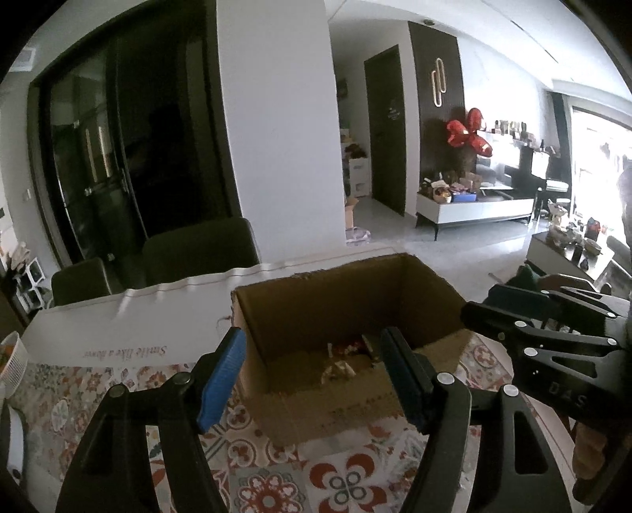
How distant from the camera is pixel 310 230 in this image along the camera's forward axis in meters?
1.430

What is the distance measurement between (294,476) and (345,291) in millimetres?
243

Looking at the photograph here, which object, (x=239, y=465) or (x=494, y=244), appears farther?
(x=494, y=244)

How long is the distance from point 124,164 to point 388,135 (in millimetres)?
2753

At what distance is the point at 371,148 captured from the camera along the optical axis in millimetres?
3054

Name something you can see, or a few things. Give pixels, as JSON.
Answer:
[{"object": "white basket", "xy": [11, 359]}]

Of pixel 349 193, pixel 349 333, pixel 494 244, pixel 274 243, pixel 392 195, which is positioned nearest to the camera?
pixel 349 333

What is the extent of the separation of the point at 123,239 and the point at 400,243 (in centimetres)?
229.1

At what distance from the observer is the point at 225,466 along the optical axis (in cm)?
21.1

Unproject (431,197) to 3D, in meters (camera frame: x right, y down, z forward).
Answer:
(1.117, -0.665, 2.034)

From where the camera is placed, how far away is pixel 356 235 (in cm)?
176.8

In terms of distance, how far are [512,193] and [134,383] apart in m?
3.702

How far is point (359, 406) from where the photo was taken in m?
0.205

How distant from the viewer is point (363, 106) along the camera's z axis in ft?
9.500

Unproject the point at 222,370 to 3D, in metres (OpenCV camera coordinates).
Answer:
(-0.035, 0.040, 0.083)

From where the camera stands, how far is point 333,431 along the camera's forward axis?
0.775ft

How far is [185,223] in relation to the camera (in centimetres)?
138.7

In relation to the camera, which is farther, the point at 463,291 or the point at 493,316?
the point at 463,291
